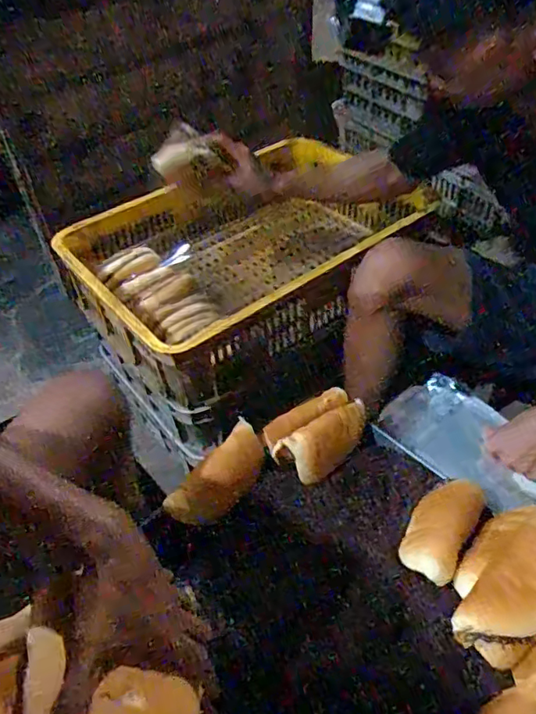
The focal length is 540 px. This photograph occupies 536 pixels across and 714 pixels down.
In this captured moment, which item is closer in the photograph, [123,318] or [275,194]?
[123,318]

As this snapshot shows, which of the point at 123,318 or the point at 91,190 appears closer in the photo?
the point at 123,318

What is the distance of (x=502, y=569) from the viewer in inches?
22.40

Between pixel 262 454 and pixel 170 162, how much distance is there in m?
0.512

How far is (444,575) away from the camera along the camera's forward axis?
594mm

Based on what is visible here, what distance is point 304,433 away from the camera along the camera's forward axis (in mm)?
730

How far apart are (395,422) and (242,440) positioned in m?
0.290

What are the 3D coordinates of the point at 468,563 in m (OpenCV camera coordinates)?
(0.222, 0.229, 0.599)

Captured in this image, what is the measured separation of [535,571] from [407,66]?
936 mm

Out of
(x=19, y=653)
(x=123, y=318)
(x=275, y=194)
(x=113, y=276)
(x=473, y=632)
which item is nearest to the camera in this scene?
(x=19, y=653)

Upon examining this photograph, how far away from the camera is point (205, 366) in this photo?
838mm

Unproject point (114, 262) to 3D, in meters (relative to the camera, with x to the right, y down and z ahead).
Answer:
(-0.282, -0.173, 0.994)

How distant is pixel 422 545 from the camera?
621 millimetres

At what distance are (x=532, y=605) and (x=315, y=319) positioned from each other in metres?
0.548

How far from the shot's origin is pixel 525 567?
557mm

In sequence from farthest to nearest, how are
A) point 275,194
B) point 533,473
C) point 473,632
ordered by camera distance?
point 275,194 > point 533,473 > point 473,632

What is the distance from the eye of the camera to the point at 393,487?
746 mm

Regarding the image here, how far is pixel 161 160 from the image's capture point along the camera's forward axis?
900 mm

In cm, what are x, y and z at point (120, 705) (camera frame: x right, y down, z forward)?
(-10.0, 23.7, 36.9)

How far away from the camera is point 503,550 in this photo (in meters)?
0.596

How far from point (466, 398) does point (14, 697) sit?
70.4 cm

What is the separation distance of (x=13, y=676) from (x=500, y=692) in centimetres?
45.5

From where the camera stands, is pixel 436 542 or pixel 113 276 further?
pixel 113 276
